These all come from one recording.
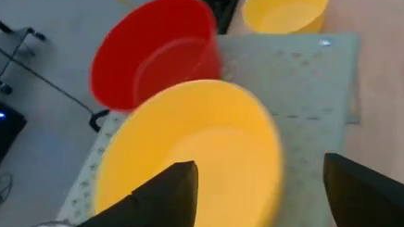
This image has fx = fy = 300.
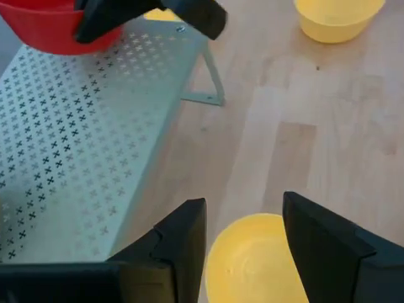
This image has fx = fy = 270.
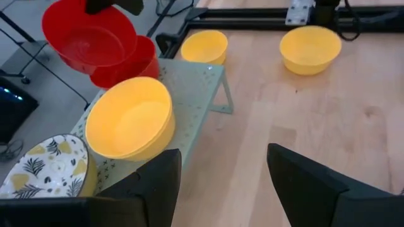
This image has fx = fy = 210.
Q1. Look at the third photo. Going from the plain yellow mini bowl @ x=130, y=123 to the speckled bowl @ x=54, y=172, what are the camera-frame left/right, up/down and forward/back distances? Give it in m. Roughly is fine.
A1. 0.10m to the left / 0.07m down / 0.02m back

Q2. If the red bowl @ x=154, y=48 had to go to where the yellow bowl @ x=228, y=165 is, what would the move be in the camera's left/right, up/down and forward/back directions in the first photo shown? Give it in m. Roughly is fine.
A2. 0.07m to the right / 0.10m down / 0.10m back

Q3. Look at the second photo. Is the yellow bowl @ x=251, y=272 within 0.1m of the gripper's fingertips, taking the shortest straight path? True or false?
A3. false

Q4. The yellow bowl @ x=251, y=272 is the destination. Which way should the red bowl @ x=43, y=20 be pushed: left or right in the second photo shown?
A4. right

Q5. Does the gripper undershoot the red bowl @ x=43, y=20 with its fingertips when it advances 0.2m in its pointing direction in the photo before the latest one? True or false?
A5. false

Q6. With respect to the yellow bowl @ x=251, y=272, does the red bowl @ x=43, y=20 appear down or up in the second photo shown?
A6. up

